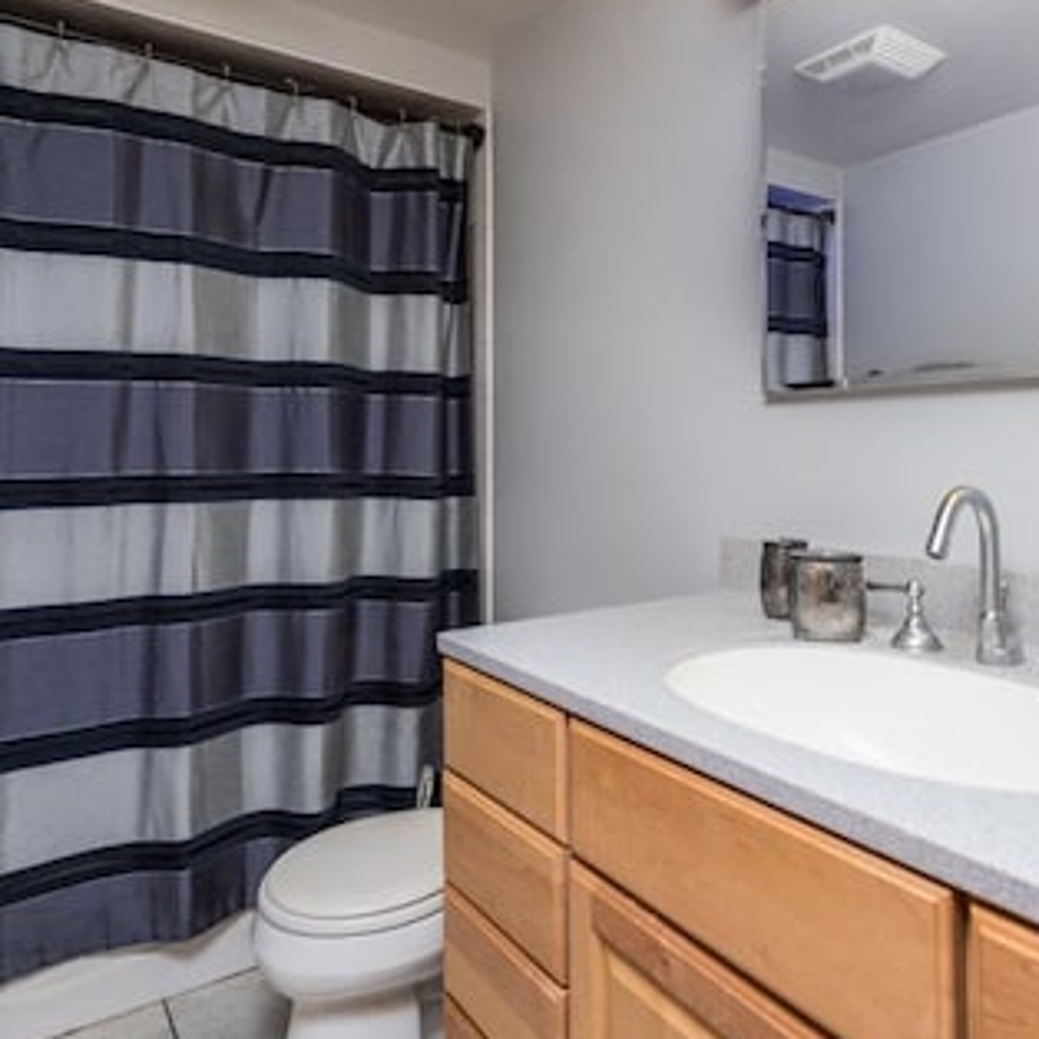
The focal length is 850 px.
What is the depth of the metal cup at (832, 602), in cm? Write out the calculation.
Opposite edges: (828, 550), (828, 643)
True span ≈ 12.5 cm
Apparent span = 643 - 550 = 93 px
Depth = focal length · true span / apparent span = 850 · 12.5 / 93 = 114.2 cm
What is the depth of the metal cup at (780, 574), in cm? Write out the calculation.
Opposite edges: (791, 538), (768, 619)
True span ≈ 12.6 cm
Apparent span = √((791 - 768)² + (619 - 538)²) = 84 px
Depth = focal length · true span / apparent span = 850 · 12.6 / 84 = 127.5 cm
